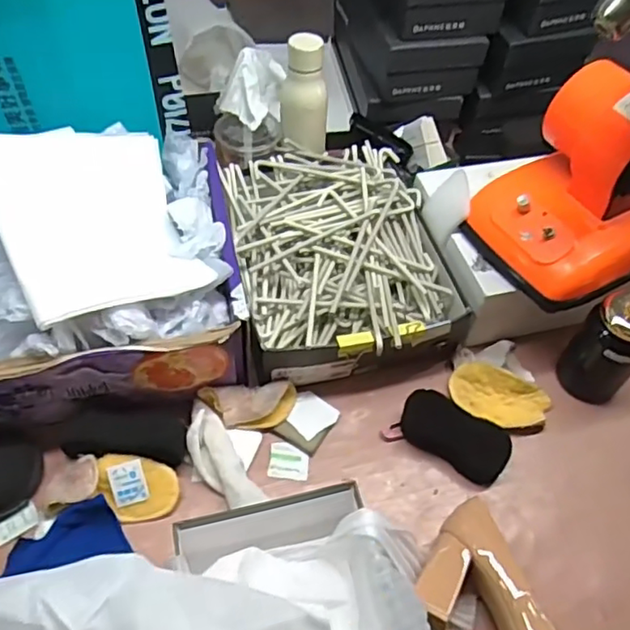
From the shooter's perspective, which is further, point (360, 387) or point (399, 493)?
point (360, 387)

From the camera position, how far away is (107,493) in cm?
64.1

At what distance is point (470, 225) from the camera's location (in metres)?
0.760

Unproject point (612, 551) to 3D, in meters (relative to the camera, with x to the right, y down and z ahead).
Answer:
(0.325, 0.259, 0.677)

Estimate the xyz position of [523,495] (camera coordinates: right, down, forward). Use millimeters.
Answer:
(235, 204, 697)

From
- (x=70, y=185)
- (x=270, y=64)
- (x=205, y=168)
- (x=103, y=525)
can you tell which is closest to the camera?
(x=103, y=525)

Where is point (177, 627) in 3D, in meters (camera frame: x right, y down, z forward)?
(-0.081, 0.185, 0.366)

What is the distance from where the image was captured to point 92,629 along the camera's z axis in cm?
39.8

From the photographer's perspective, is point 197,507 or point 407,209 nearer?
point 197,507

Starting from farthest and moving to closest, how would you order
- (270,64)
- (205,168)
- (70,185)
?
(270,64) → (205,168) → (70,185)

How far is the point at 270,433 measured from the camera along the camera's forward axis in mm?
718

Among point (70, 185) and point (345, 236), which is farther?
point (345, 236)

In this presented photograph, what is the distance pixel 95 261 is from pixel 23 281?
8.0cm

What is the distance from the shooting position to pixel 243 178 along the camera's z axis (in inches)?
33.66

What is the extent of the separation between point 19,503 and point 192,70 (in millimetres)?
755

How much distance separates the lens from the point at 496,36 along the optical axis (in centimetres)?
93.7

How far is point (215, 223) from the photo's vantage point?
0.709 meters

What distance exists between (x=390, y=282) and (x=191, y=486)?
1.108ft

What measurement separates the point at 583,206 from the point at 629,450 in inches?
11.62

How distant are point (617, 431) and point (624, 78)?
40.6 cm

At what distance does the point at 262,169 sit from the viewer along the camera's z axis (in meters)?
0.869

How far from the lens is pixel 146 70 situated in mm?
703

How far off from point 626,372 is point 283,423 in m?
0.404
